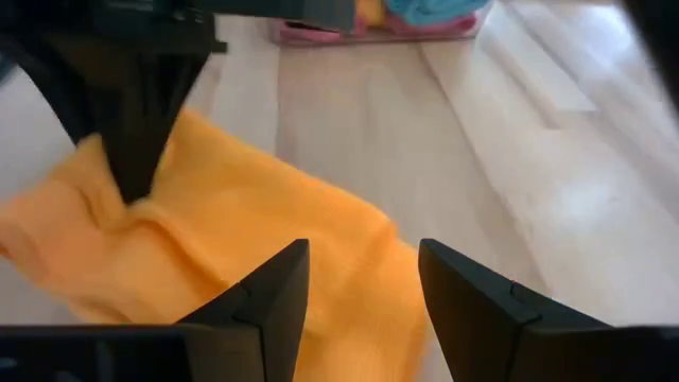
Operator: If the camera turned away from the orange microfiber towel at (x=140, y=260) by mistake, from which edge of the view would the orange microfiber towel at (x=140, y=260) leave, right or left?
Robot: left
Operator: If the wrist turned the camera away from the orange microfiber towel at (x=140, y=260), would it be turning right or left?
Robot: right
